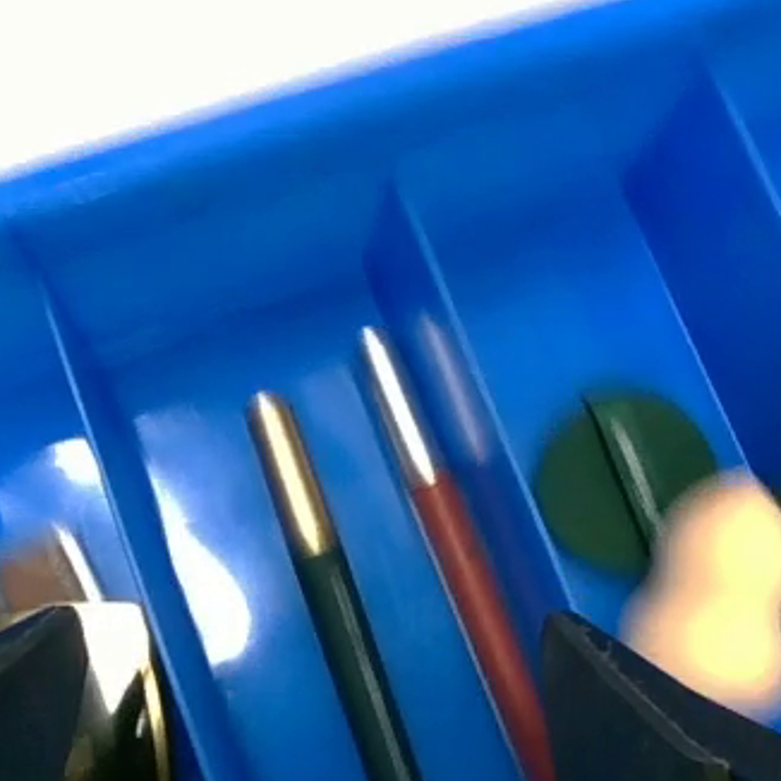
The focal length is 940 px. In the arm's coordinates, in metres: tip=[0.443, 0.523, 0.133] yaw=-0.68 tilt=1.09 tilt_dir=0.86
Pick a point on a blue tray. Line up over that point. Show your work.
Blue tray: pixel (276, 219)
Going straight down, the gripper lands at: (300, 666)
Offset right in the picture ≈ -0.007 m
Offset up in the picture ≈ 0.101 m
Picture right, in the arm's axes = (cos(yaw), sin(yaw)) = (cos(-0.68), sin(-0.68)) = (0.778, -0.629)
Picture up, in the arm's axes = (-sin(yaw), cos(yaw)) = (0.629, 0.778)
Move = offset right × picture right + offset up × picture up = -0.007 × (0.778, -0.629) + 0.101 × (0.629, 0.778) = (0.058, 0.083) m
Goal = tip + move = (0.443, 0.523) + (0.058, 0.083) = (0.501, 0.606) m
Distance to move = √(0.058² + 0.083²) = 0.101 m
Lined up before moving (within 0.02 m)? 0.101 ≥ 0.02, so no
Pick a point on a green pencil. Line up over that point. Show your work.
Green pencil: pixel (348, 638)
Going straight down, the gripper lands at: (300, 666)
Offset right in the picture ≈ 0.012 m
Offset up in the picture ≈ 0.006 m
Picture right, in the arm's axes = (cos(yaw), sin(yaw)) = (cos(-0.68), sin(-0.68)) = (0.778, -0.629)
Picture up, in the arm's axes = (-sin(yaw), cos(yaw)) = (0.629, 0.778)
Move = offset right × picture right + offset up × picture up = 0.012 × (0.778, -0.629) + 0.006 × (0.629, 0.778) = (0.013, -0.003) m
Goal = tip + move = (0.443, 0.523) + (0.013, -0.003) = (0.456, 0.520) m
Distance to move = √(0.013² + (-0.003)²) = 0.013 m
Lined up before moving (within 0.02 m)? 0.013 < 0.02, so yes
